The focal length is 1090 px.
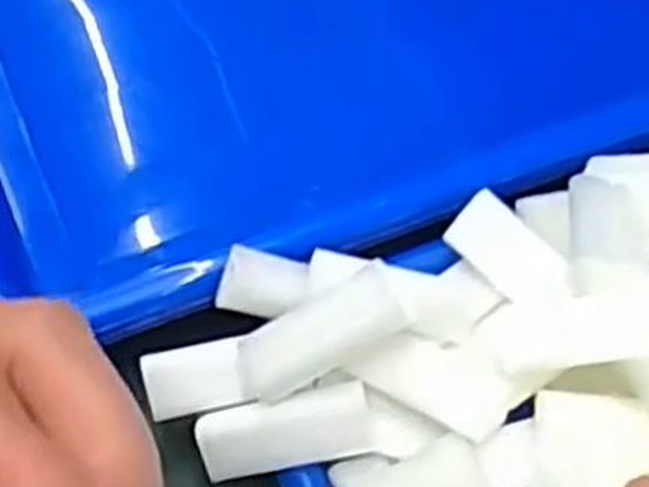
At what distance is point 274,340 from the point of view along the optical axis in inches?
11.16

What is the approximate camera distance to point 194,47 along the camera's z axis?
538 mm

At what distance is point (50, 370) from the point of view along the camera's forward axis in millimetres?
179

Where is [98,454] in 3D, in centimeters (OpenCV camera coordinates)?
(-3.7, 3.4, 17.3)

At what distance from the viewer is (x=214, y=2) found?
0.527m

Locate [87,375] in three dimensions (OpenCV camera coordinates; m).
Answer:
(-0.039, 0.022, 0.180)

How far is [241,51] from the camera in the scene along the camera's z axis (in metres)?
0.543

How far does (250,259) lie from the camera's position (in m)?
0.300

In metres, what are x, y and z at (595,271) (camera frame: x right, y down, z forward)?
(0.068, 0.007, 0.274)

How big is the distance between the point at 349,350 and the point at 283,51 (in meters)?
0.288

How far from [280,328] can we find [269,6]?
283 mm

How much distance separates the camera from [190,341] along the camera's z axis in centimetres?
29.9

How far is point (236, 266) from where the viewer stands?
302mm

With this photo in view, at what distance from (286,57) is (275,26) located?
0.017m

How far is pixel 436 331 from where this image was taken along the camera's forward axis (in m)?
0.295
